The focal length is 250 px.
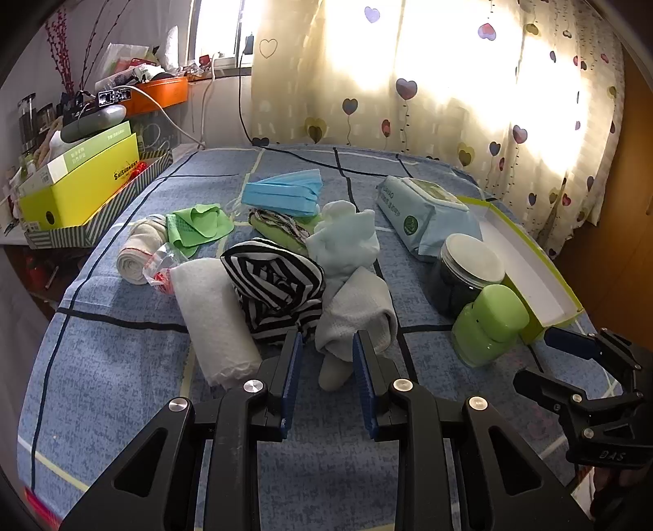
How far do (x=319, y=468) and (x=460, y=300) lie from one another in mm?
181

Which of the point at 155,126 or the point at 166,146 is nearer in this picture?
the point at 155,126

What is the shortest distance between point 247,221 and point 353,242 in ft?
0.531

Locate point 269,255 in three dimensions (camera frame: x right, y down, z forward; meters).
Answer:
(-0.037, -0.012, 0.165)

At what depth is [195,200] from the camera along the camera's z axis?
1.075 ft

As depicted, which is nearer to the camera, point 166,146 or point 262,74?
point 262,74

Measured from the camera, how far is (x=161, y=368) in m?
0.152

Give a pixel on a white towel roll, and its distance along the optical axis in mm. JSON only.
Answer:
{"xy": [212, 318], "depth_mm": 158}

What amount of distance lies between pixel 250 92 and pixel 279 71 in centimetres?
12.0

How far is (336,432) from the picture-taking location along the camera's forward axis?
0.141 m

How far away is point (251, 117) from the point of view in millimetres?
533

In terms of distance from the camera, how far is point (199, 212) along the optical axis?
25.7 centimetres

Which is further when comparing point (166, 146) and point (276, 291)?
point (166, 146)

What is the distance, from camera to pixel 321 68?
449 millimetres

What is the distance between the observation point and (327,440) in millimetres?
136

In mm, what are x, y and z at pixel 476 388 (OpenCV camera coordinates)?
(129, 97, 170)

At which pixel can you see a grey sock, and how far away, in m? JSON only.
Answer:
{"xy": [355, 318], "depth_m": 0.156}

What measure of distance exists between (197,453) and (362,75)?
0.706m

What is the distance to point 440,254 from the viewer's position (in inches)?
8.58

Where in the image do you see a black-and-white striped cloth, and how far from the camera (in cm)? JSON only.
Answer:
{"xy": [278, 286], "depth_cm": 16.6}
